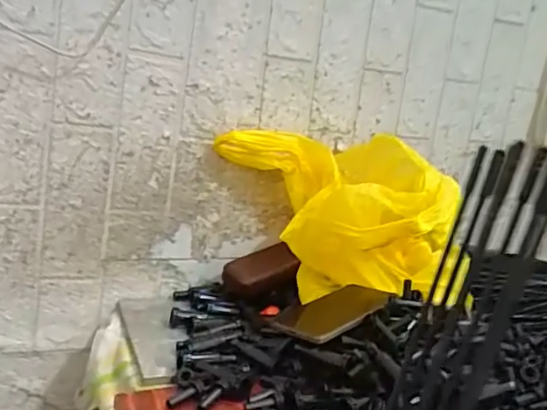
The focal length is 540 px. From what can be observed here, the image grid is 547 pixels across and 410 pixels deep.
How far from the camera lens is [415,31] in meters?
0.785

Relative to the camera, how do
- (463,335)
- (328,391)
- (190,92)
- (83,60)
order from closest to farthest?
(328,391) < (463,335) < (83,60) < (190,92)

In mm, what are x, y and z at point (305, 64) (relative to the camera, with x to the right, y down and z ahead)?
(45, -199, 758)

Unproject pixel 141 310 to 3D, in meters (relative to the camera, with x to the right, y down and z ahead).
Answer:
(-0.179, 0.144, 0.728)

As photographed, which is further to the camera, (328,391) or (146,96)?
(146,96)

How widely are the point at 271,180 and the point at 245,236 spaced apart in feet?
0.302

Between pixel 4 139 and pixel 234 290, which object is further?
pixel 234 290

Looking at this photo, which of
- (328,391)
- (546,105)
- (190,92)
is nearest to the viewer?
(328,391)

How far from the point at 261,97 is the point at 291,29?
0.333 feet

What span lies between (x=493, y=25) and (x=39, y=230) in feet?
2.365

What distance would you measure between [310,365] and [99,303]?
33.0 centimetres

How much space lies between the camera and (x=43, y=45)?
0.619 meters

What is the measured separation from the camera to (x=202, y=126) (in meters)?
0.735

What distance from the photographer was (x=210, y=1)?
2.301 feet

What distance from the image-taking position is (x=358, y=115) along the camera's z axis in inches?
31.36

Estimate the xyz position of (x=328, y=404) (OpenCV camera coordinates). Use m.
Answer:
(0.053, 0.194, 0.522)

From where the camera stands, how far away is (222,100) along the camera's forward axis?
73.3 centimetres

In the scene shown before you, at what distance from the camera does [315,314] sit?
2.236ft

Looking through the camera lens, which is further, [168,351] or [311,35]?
[311,35]

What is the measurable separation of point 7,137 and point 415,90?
0.573 meters

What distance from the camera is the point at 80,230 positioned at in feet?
2.298

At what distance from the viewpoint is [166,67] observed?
69.6 cm

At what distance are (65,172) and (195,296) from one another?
24.4cm
